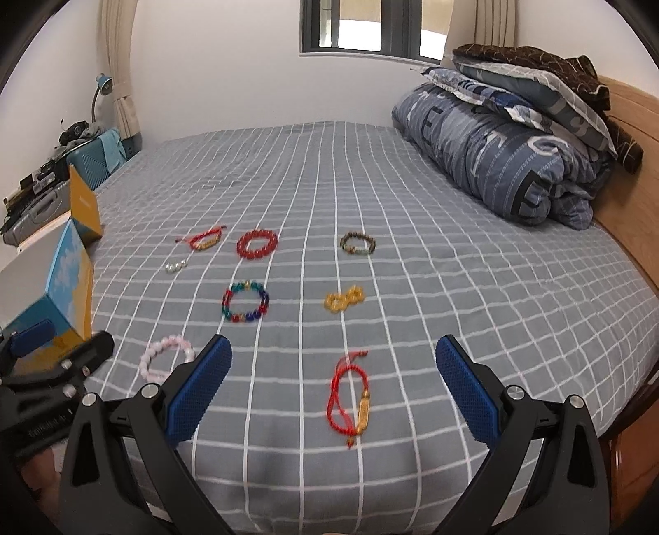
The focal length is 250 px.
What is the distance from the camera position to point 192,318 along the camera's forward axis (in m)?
0.28

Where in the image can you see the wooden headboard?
(630, 185)

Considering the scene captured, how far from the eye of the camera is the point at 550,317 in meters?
0.27

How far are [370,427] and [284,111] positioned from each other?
1.26 metres

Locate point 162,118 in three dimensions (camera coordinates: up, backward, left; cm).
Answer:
(81.2, -95.2, 93.9)

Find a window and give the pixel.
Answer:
(370, 29)

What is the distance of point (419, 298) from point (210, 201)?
1.751ft

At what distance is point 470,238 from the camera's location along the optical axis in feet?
1.39

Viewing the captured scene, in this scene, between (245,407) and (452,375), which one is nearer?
(452,375)

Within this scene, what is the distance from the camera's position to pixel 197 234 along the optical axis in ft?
1.44

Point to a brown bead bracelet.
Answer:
[357, 243]

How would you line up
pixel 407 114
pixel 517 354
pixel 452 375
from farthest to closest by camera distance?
pixel 407 114 → pixel 517 354 → pixel 452 375

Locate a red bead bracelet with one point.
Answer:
(257, 244)

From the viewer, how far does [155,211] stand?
53.8cm

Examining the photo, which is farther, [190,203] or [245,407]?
[190,203]

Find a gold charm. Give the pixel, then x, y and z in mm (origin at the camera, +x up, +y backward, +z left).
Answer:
(364,415), at (-129, -196, -25)

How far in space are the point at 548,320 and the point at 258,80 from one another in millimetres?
1351

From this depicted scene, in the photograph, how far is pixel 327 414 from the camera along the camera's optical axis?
201 mm

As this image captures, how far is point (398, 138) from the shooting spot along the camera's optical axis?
0.98 meters

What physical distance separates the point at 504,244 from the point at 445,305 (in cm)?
22.8

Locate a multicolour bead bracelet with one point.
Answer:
(245, 301)

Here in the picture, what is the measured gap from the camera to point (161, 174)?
77.1 centimetres

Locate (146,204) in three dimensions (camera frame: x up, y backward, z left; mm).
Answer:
(189, -578, 557)
